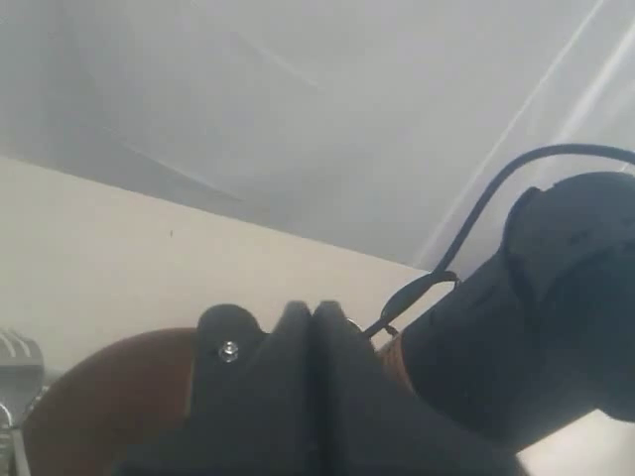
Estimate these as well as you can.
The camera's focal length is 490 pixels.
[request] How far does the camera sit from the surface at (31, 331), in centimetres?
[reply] Relative to the camera, the surface at (31, 331) sits at a depth of 39.3 centimetres.
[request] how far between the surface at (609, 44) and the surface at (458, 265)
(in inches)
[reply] In the real scene, the surface at (609, 44) and the surface at (458, 265) are separated by 21.6 inches, point to point.
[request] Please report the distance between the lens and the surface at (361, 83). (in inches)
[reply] In camera coordinates, the surface at (361, 83) has a depth of 30.3 inches.
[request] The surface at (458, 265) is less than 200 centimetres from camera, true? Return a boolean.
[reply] true
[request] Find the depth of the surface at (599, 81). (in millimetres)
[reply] The range from the camera to the surface at (599, 81) is 993 millimetres.
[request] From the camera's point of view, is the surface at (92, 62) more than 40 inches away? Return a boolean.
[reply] false
